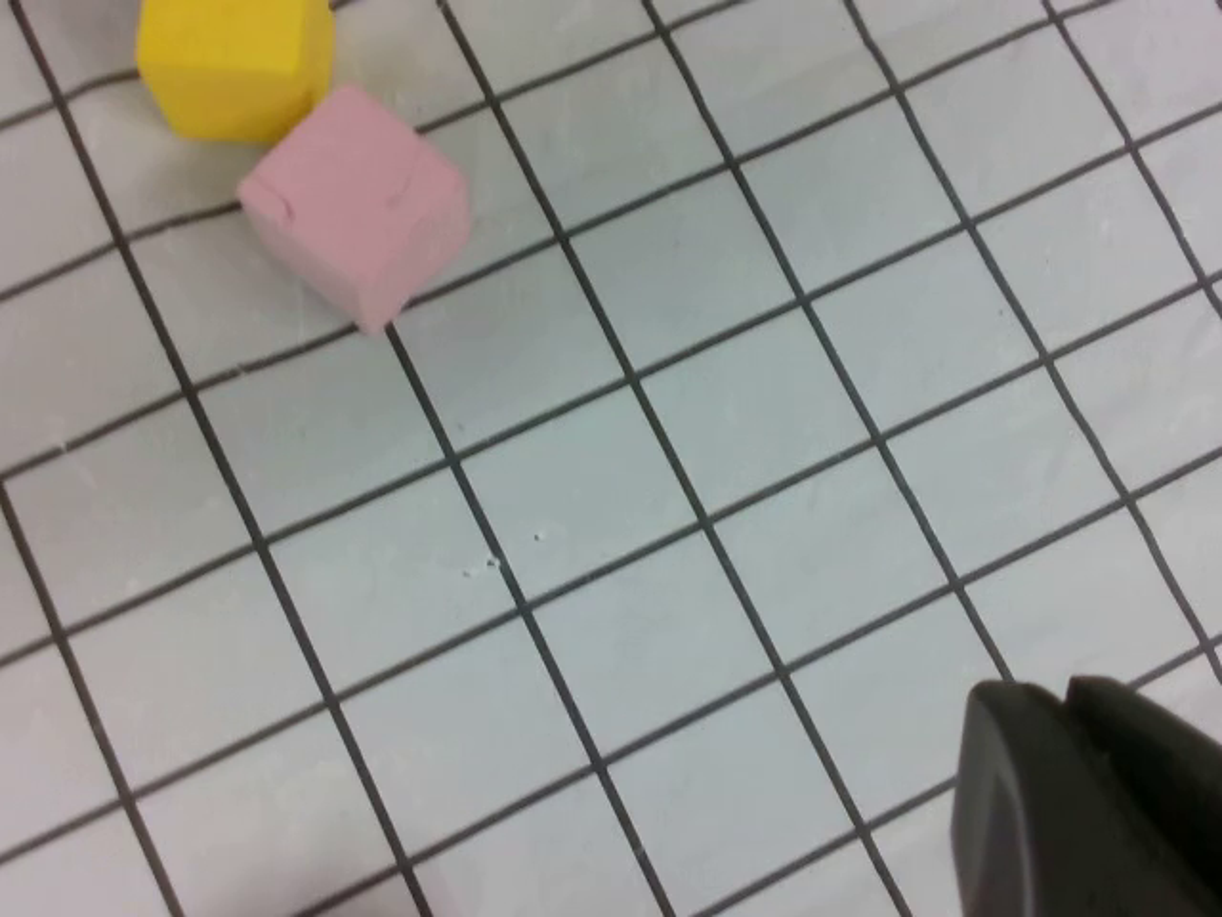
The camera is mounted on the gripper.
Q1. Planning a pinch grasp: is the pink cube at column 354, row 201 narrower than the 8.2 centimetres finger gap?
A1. yes

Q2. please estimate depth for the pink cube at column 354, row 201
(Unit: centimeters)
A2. about 24.9 centimetres

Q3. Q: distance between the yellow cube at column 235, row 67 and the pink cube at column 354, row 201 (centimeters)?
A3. about 4.0 centimetres

